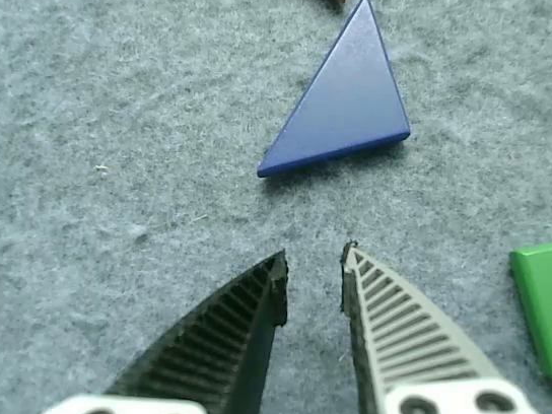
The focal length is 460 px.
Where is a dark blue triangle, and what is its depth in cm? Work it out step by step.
Position in the image: (347, 107)
Endpoints: (309, 85), (400, 140)
Apparent size = sqrt((400 - 309)^2 + (140 - 85)^2) = 106 px
Actual size: about 3.2 cm
Distance from the camera = focal length * actual size / apparent size = 460 * 3.2 / 106 = 13.9 cm
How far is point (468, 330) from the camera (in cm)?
13.3
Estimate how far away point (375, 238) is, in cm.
13.8
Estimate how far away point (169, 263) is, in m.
0.141
